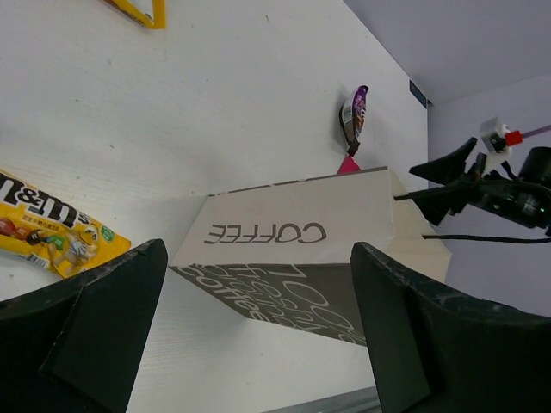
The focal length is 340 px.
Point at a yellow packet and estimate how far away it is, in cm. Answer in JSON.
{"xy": [56, 237], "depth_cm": 26.2}
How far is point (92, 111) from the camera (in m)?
0.307
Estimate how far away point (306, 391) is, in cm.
47.3
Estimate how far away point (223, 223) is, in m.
0.341
